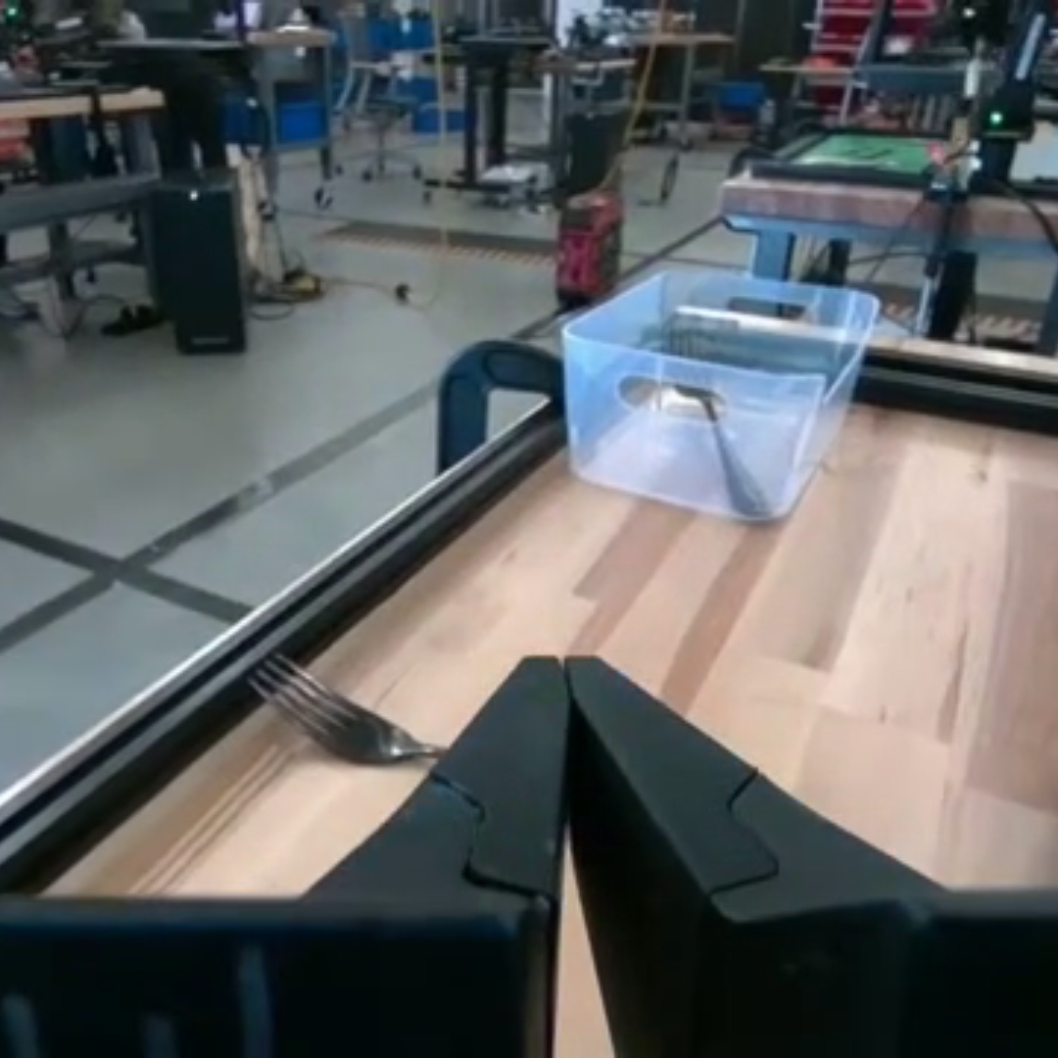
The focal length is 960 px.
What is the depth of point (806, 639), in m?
0.400
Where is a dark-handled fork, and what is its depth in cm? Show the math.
Location: (345, 730)
Edges: (254, 675), (405, 760)
Size in the image = sqrt((405 - 254)^2 + (760 - 675)^2) = 173 px
Actual size: about 6.5 cm
Depth = focal length * actual size / size in the image = 960 * 6.5 / 173 = 36.1 cm
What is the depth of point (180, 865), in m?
0.285
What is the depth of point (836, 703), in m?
0.362
